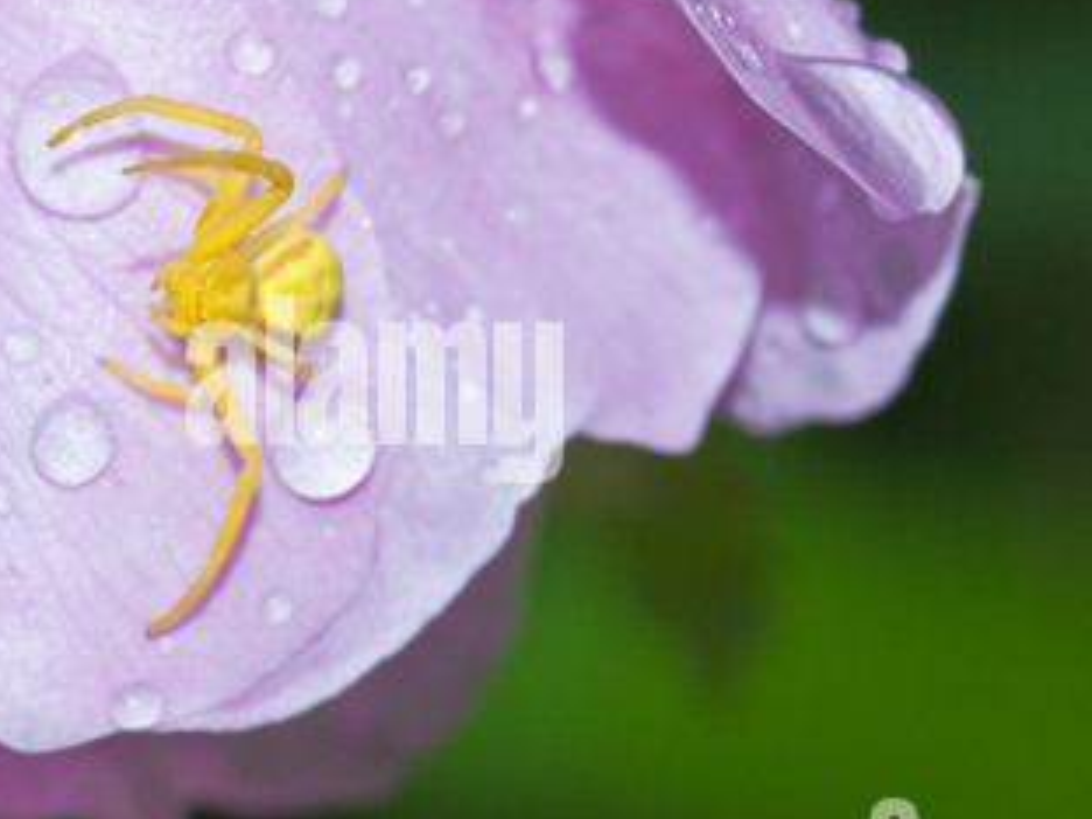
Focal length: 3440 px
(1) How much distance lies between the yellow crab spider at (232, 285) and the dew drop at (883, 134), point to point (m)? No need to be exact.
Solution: approx. 0.02 metres
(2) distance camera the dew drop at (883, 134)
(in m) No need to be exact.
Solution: approx. 0.09 metres
